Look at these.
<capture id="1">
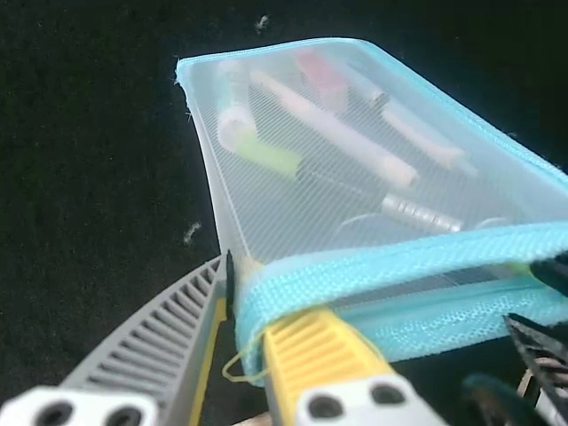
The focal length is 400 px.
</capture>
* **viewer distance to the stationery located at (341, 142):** 22.3 cm
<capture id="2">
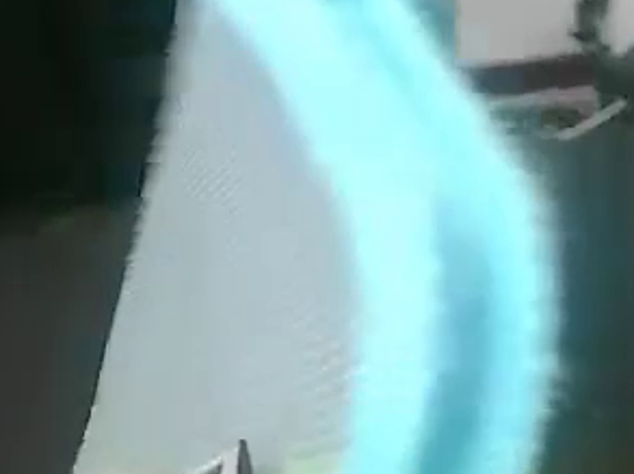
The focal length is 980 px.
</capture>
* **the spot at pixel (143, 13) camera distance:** 53.9 cm
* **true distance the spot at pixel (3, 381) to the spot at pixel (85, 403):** 3.9 cm
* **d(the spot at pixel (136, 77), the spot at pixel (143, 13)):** 3.4 cm
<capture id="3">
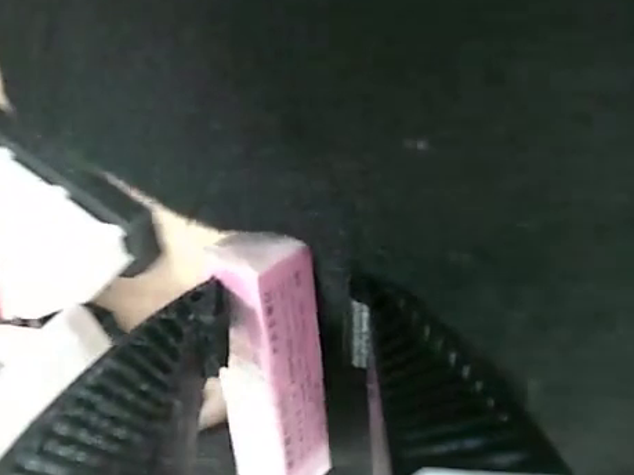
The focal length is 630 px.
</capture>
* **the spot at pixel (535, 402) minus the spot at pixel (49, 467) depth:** 4.0 cm
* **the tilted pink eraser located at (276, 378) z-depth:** 12.6 cm
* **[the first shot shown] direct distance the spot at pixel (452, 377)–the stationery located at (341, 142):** 17.2 cm
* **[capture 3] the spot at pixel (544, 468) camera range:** 8.6 cm
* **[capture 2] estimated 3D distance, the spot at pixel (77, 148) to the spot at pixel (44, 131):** 2.0 cm
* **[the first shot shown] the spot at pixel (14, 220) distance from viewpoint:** 27.3 cm
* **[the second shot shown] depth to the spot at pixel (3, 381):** 39.9 cm
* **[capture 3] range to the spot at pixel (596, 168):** 9.1 cm
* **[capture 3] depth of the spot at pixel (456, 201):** 10.3 cm
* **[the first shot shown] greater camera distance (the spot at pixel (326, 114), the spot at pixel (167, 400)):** the spot at pixel (326, 114)
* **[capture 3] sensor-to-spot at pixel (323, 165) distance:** 10.8 cm
